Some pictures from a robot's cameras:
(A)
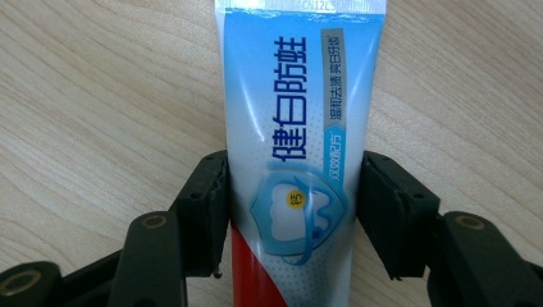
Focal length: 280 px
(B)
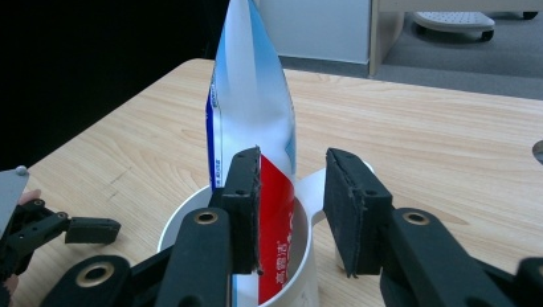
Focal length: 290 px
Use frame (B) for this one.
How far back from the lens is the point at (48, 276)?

251 mm

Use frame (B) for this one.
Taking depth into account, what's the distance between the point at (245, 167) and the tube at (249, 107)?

44 mm

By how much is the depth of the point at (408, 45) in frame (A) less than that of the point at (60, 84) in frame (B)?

993 mm

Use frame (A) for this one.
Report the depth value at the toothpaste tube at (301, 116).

85 mm

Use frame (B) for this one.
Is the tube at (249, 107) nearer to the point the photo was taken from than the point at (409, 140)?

yes

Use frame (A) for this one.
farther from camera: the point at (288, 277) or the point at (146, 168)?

the point at (146, 168)

